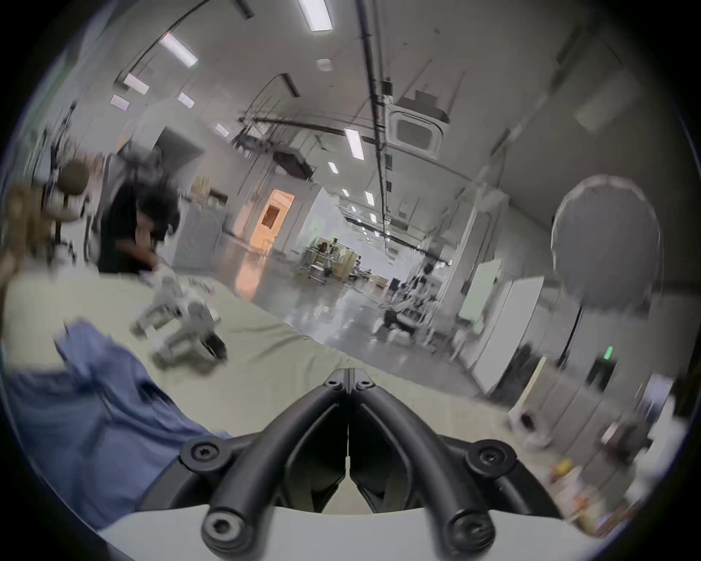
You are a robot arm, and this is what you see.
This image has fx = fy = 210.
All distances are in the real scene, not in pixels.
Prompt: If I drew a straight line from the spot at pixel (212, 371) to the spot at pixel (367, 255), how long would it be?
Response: approx. 6.76 metres

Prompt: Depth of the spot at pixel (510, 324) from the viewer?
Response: approx. 2.48 metres

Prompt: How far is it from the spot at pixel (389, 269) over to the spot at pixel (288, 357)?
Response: approx. 6.40 metres

